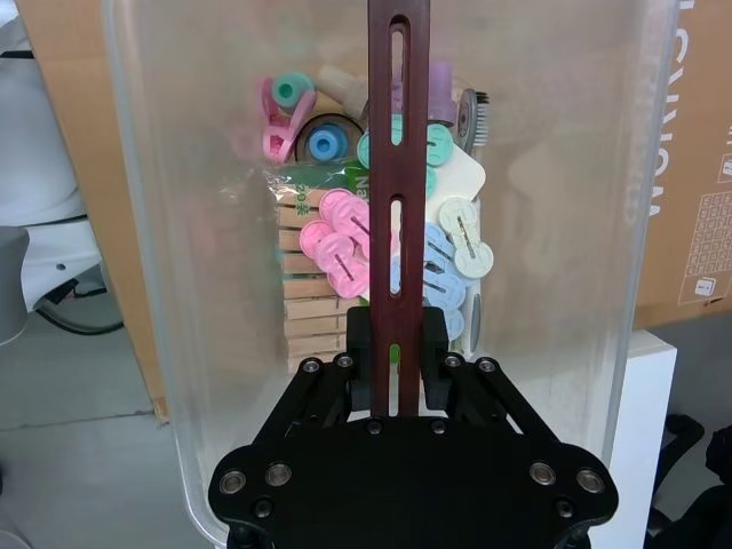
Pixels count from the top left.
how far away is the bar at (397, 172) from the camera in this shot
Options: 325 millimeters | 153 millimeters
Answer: 153 millimeters
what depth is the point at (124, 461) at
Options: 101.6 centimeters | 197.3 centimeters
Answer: 101.6 centimeters
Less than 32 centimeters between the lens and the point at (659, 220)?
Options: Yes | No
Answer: No
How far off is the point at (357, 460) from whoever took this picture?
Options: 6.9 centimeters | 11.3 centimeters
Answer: 11.3 centimeters
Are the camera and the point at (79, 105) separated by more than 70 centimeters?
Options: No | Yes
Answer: No
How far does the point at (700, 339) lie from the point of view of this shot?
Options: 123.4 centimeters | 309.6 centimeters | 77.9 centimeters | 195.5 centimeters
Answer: 123.4 centimeters
